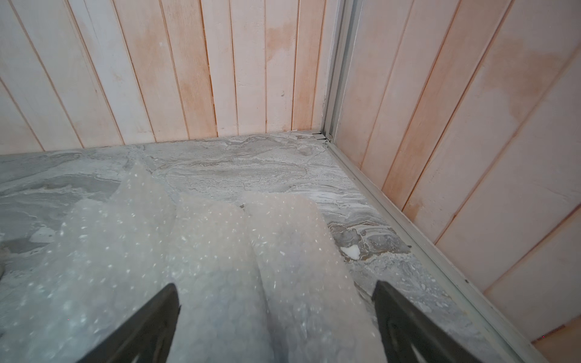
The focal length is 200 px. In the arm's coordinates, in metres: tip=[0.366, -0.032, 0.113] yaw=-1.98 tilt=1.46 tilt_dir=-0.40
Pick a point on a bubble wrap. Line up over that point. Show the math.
Bubble wrap: pixel (222, 330)
Spot straight below the gripper: (279, 339)
Offset right in the picture ≈ -0.034 m
Offset up in the picture ≈ 0.004 m
Picture right, in the arm's axes = (cos(yaw), sin(yaw)) = (cos(-1.98), sin(-1.98)) = (-0.398, -0.917)
Picture up, in the arm's axes = (-sin(yaw), cos(yaw)) = (0.917, -0.398)
Move = offset right * picture right + offset up * picture up = -0.034 * (-0.398, -0.917) + 0.004 * (0.917, -0.398) = (0.017, 0.030) m
Target = tip + move = (0.366, -0.032) + (0.017, 0.030) = (0.383, -0.002) m
Length of the move = sqrt(0.017^2 + 0.030^2) = 0.034 m
Lined up already (within 0.02 m)? 0.034 >= 0.02, so no
